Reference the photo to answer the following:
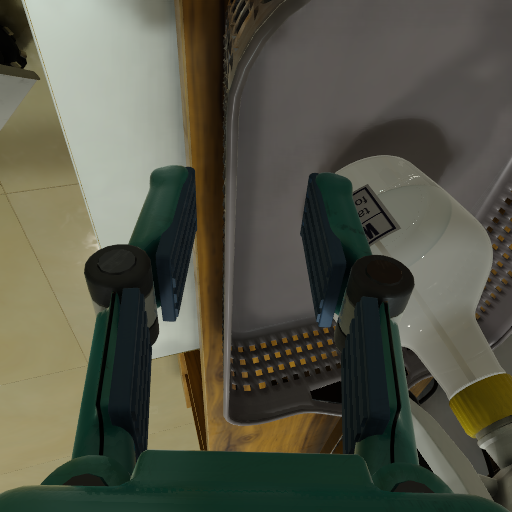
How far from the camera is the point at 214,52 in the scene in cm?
20.2

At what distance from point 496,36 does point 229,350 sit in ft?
0.74

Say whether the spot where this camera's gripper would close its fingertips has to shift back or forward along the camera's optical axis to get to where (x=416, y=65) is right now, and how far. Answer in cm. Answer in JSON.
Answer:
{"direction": "forward", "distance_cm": 10.1}

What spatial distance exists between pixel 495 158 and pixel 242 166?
191 millimetres

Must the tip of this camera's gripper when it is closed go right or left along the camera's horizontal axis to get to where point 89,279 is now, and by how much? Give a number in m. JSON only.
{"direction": "left", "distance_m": 0.035}

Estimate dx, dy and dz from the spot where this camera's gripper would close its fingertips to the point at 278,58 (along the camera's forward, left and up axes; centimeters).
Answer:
(7.5, -1.3, 8.6)

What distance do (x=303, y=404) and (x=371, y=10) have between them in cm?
29.6

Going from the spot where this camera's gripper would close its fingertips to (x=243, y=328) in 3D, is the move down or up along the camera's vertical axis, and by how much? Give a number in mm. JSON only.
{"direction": "down", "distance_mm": 73}

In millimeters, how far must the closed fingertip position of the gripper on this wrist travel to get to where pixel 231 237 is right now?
46

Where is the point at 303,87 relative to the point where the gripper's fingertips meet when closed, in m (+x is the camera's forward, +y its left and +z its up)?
(0.091, -0.026, 0.078)

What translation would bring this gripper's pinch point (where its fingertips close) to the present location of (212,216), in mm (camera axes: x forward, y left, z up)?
(144, 26, 16)

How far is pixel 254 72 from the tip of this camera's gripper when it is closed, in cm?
11.1

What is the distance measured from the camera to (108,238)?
0.957 ft

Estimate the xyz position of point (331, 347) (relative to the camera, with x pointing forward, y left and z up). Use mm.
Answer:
(404, -69, -84)

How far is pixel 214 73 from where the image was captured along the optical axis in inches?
8.25

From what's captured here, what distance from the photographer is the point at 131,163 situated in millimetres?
254

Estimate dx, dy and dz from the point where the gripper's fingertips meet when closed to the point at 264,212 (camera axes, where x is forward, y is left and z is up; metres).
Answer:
(0.152, -0.007, 0.020)

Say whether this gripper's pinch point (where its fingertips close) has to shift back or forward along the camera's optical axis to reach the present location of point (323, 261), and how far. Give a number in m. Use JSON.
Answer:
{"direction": "back", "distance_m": 0.022}

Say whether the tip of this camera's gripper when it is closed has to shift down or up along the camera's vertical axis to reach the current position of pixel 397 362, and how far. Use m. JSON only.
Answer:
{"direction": "down", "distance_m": 0.031}

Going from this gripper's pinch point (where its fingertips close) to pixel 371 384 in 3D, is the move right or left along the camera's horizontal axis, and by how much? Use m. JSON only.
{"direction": "right", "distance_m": 0.023}
